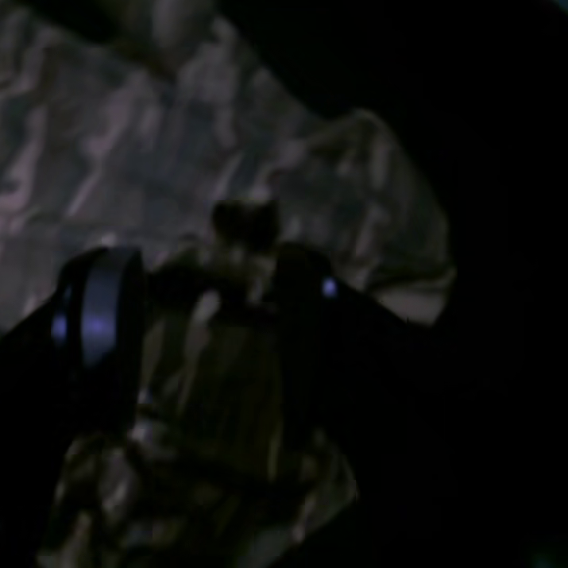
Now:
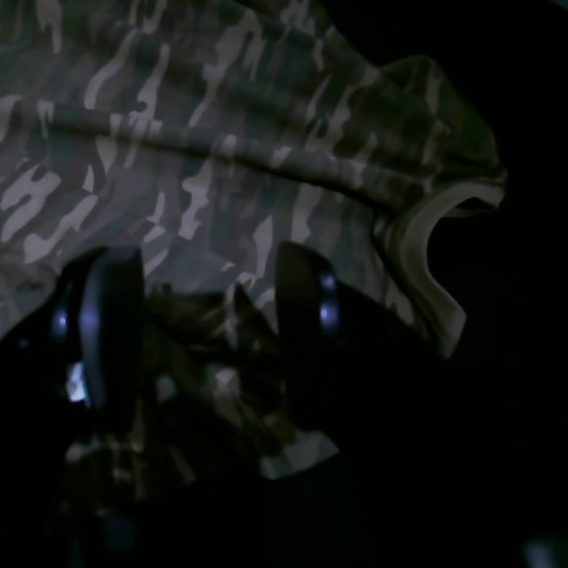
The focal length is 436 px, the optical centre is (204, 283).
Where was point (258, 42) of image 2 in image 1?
[153, 109]
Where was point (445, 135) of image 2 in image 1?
[382, 224]
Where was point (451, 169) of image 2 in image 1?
[391, 262]
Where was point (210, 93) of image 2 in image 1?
[97, 169]
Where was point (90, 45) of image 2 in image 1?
out of view
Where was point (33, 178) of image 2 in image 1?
out of view
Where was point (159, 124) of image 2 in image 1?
[27, 214]
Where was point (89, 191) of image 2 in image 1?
out of view
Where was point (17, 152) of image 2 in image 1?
out of view
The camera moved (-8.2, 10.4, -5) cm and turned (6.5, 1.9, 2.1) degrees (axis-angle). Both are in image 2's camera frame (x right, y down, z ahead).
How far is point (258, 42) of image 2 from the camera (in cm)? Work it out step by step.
Same point in image 1: (153, 109)
Lens distortion: small
With the camera's turn undone = (153, 109) rotated by (-6.5, -1.9, -2.1) degrees = (135, 166)
Shift in y = 166 - 42 = 124 px
Pixels from centre = 166 - 283 = -117 px
Depth = (focal length * move down - pixels from centre * move ahead) / shift = (436 * 10.4 - (-117) * (-5)) / 124 = (4534.4 - 585) / 124 = 3949.4 / 124 = 31.9 cm
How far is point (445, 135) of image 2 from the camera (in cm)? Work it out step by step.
Same point in image 1: (382, 224)
Lens distortion: small
With the camera's turn undone = (382, 224) rotated by (-6.5, -1.9, -2.1) degrees = (362, 268)
Shift in y = 268 - 135 = 133 px
Pixels from centre = 268 - 283 = -15 px
Depth = (focal length * move down - pixels from centre * move ahead) / shift = (436 * 10.4 - (-15) * (-5)) / 133 = (4534.4 - 75) / 133 = 4459.4 / 133 = 33.5 cm
